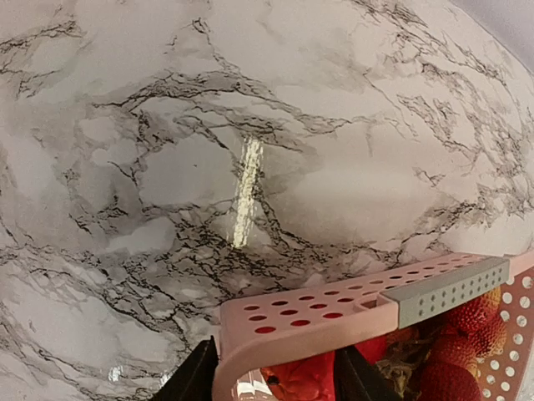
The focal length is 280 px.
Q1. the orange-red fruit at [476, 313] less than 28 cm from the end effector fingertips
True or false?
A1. true

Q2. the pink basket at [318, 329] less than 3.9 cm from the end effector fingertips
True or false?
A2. true

